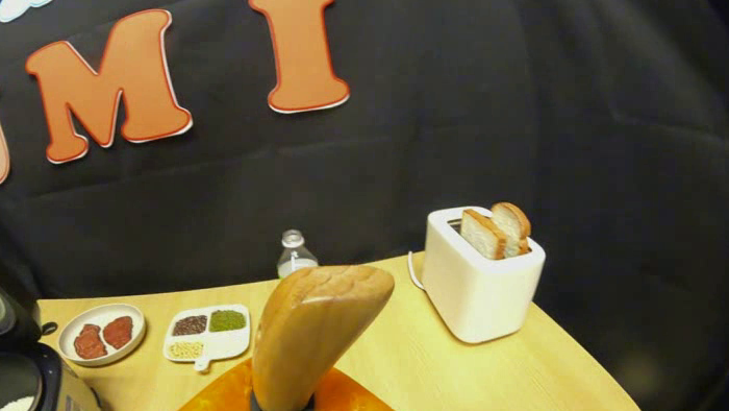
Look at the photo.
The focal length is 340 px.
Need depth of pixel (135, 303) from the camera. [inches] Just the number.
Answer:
23.6
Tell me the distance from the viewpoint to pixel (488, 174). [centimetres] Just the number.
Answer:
78.9
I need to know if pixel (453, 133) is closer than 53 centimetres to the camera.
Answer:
No.
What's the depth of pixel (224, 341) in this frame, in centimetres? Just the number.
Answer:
47.7
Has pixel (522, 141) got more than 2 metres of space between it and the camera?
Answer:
No.
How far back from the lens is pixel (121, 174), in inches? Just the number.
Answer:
21.7
